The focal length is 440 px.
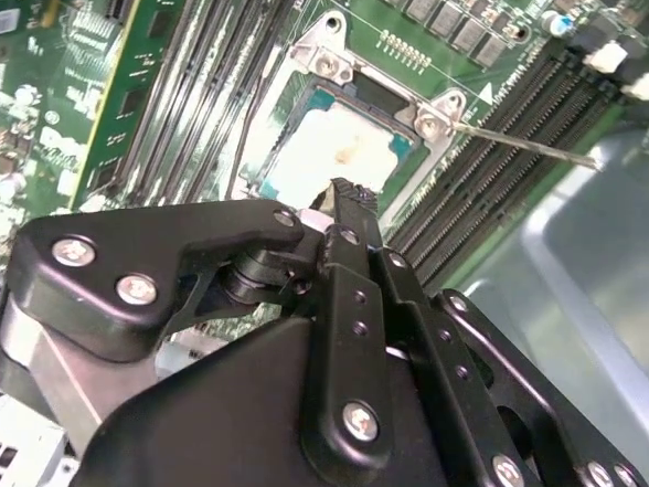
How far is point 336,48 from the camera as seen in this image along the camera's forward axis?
0.159 meters

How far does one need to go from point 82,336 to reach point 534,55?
174 millimetres

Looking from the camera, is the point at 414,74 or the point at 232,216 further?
the point at 414,74

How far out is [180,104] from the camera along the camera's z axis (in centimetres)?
17.1

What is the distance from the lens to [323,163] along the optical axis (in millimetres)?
180

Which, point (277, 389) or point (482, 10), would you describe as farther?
point (482, 10)

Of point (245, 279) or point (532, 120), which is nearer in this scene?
point (245, 279)

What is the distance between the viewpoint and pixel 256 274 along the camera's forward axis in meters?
0.106

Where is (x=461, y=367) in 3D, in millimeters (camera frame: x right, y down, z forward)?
(27, 25, 88)

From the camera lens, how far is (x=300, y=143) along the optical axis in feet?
0.572

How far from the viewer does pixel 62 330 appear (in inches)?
2.54

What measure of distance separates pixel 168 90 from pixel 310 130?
0.188ft

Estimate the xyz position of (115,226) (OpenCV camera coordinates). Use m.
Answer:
(-0.037, -0.003, 0.077)

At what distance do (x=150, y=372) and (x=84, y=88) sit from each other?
0.146 metres

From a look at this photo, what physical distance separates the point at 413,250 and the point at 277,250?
0.118 meters

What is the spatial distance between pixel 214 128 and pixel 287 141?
0.031 metres

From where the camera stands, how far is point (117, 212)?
81 mm

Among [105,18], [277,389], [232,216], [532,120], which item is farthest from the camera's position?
[532,120]

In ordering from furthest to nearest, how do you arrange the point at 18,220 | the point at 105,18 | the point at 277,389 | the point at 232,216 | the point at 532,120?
1. the point at 18,220
2. the point at 532,120
3. the point at 105,18
4. the point at 232,216
5. the point at 277,389

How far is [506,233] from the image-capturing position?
208 mm

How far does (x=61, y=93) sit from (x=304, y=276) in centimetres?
13.3

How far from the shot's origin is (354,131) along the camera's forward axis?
173mm

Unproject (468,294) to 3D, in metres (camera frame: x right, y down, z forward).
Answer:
(0.071, 0.025, 0.220)
